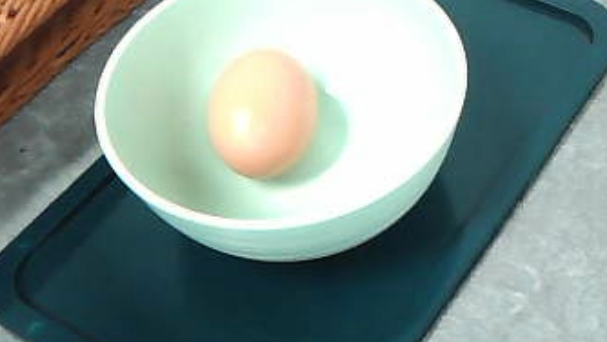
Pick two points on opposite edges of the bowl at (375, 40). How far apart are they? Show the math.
Real span ≈ 12.6 cm
Edges: (116, 48), (443, 158)
Apparent span = √((443 - 116)² + (158 - 48)²) = 345 px
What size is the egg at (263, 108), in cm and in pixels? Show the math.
Real span ≈ 5.2 cm
Edges: (263, 50), (263, 177)
Apparent span = 177 - 50 = 127 px
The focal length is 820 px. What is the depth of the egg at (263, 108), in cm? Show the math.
Depth = focal length · real span / apparent span = 820 · 5.2 / 127 = 33.6 cm
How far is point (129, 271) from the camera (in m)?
0.330
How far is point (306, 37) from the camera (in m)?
0.346
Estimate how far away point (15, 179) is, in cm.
36.3
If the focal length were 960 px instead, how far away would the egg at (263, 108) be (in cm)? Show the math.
Depth = focal length · real span / apparent span = 960 · 5.2 / 127 = 39.3 cm
